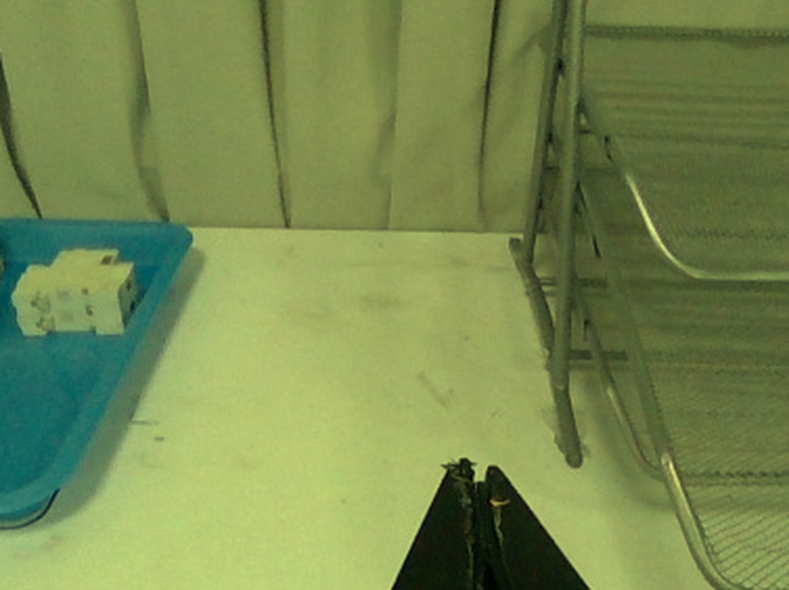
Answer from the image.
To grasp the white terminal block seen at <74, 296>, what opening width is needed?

~8.3 centimeters

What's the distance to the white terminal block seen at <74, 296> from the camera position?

~58.0 centimeters

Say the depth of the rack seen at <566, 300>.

~49.7 centimeters

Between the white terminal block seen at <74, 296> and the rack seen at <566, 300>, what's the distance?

~33.4 centimeters

